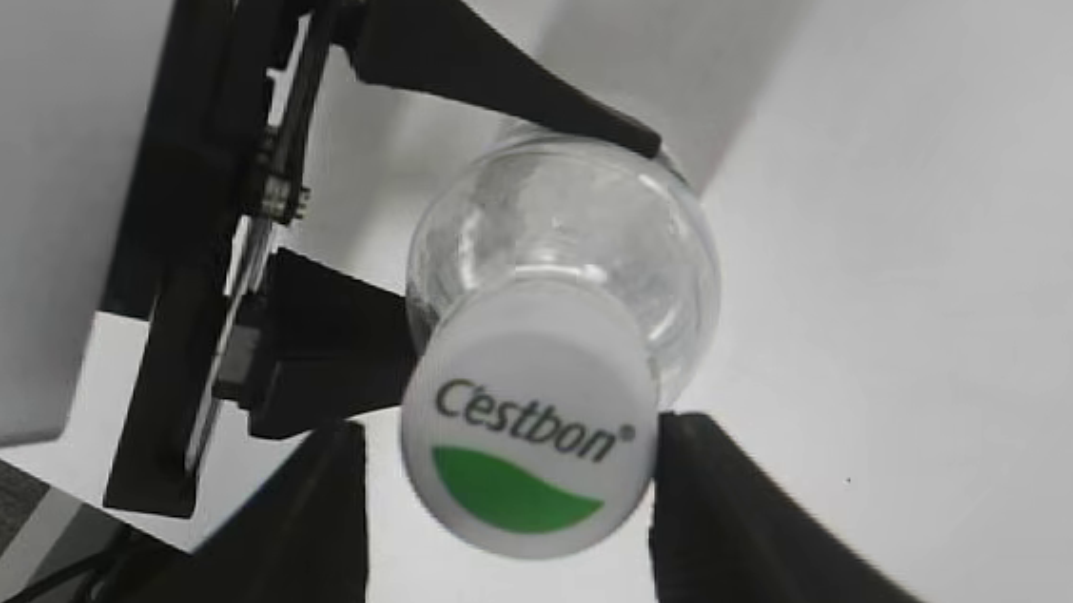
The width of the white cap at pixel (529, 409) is 3.2 cm.
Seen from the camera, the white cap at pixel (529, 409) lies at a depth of 11.6 cm.
